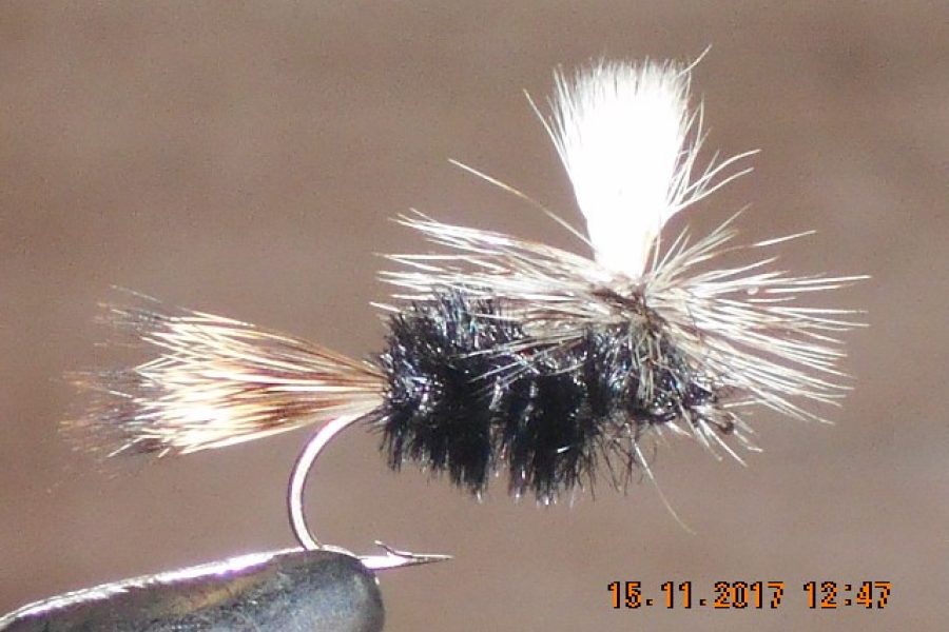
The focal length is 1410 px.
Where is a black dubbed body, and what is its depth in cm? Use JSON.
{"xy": [523, 396], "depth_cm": 3.4}
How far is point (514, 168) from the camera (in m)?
0.047
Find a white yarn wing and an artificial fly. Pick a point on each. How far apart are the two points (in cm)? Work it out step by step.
White yarn wing: pixel (628, 155), depth ≈ 3.5 cm
Artificial fly: pixel (517, 333), depth ≈ 3.4 cm
Gap across the image ≈ 0.5 cm
Depth gap = 3.5 - 3.4 = 0.1 cm
Total distance = sqrt(gap across the image^2 + depth gap^2) = sqrt(0.5^2 + 0.1^2) = 0.5 cm
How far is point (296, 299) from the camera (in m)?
0.046
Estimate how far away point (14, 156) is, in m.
0.048
